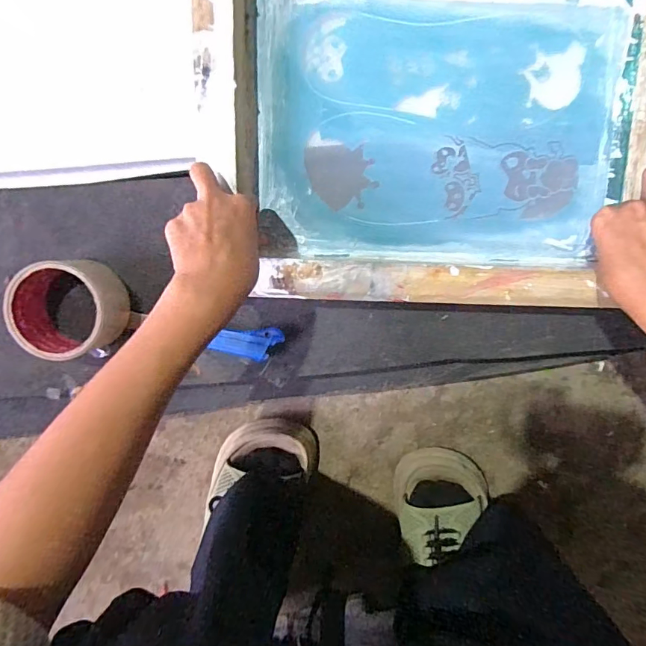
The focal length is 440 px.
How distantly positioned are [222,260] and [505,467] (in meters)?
0.407

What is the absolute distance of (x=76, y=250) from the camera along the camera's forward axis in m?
0.440

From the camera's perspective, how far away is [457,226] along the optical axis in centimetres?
40.1

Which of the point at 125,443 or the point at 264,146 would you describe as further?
the point at 264,146

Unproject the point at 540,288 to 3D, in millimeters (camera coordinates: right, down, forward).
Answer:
(190, -30, 367)

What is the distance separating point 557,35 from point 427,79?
11.6cm

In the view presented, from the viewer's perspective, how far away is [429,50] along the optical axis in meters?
0.369

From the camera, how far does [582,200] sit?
382mm

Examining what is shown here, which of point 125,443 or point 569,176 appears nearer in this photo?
point 125,443

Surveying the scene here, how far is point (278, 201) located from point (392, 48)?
170 millimetres

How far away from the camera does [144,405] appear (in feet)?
0.897

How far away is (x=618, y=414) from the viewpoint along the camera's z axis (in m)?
0.476

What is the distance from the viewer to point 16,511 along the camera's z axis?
0.795 ft

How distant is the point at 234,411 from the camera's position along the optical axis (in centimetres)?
52.1

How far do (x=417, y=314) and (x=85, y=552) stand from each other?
0.305 m

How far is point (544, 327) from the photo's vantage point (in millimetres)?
401

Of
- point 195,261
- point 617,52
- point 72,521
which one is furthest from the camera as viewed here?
point 617,52

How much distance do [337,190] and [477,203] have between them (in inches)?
5.16

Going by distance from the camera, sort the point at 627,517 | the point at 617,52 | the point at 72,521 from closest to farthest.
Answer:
the point at 72,521, the point at 617,52, the point at 627,517

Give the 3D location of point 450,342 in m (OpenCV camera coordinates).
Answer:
(0.127, 0.018, 0.425)

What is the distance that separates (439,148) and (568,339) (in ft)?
0.715

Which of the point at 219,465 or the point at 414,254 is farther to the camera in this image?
the point at 219,465

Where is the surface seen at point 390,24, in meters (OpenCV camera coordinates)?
(0.060, -0.264, 0.369)
